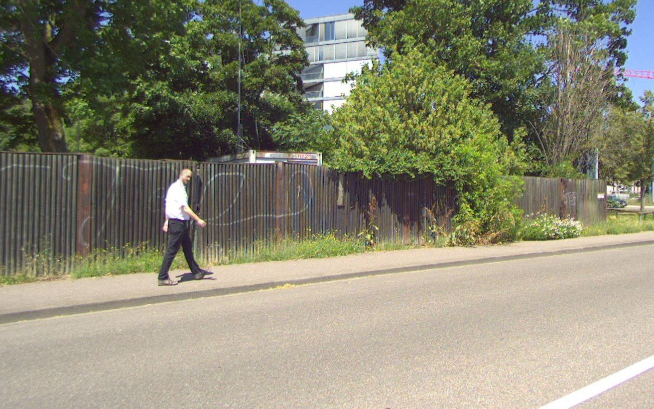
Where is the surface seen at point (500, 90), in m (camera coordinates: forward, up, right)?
(20.31, 4.61, 7.33)

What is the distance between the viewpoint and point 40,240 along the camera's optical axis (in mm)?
8384

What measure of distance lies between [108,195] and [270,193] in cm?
336

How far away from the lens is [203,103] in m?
26.8

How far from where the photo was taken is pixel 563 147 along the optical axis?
66.6ft

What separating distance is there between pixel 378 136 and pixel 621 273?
9.25 m

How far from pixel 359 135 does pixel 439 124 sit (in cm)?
320

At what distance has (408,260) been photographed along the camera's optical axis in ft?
33.3

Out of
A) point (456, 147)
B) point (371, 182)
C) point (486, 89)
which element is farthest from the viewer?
point (486, 89)

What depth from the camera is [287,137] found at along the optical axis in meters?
28.6

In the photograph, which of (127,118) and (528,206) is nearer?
(528,206)

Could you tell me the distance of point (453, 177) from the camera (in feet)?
46.8

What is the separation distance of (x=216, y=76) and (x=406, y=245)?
19.4 metres

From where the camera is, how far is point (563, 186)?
719 inches

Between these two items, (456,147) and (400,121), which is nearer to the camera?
(456,147)

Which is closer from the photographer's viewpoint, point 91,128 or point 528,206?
point 528,206

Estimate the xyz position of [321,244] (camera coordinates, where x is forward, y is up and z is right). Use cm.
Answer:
(1118, -86, -12)

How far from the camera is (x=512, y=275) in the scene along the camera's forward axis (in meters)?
8.72

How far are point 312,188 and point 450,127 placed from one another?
23.0 feet

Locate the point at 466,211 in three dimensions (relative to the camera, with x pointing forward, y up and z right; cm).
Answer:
(1456, -19, 420)

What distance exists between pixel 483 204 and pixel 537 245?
240 cm

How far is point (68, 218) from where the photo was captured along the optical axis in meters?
8.74

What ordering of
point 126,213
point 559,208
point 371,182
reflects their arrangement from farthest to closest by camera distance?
point 559,208, point 371,182, point 126,213
